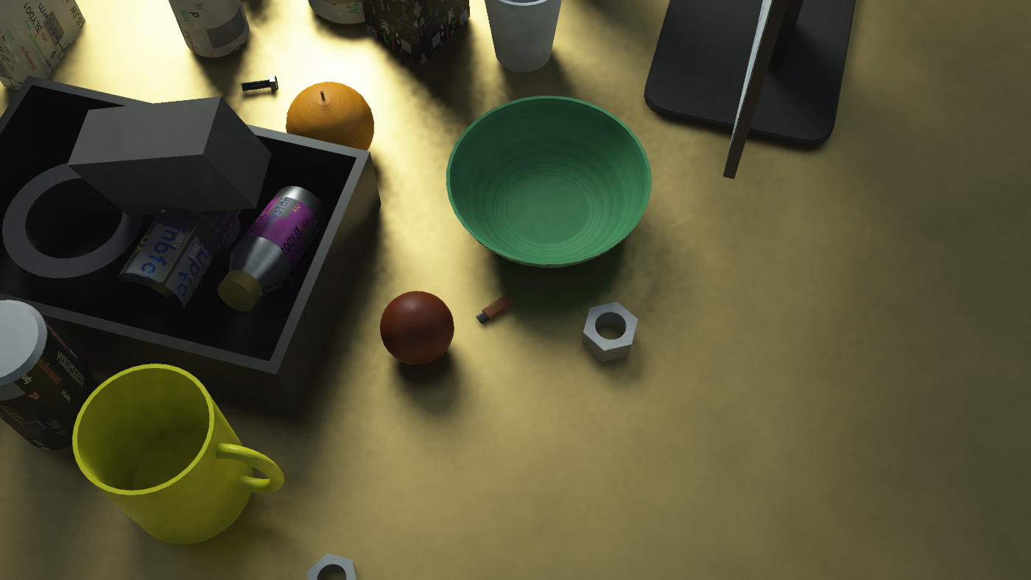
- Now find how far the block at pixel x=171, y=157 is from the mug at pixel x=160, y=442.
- 21.5 cm
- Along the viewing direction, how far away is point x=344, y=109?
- 86.0 cm
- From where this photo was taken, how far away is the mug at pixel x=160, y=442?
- 78.4 cm
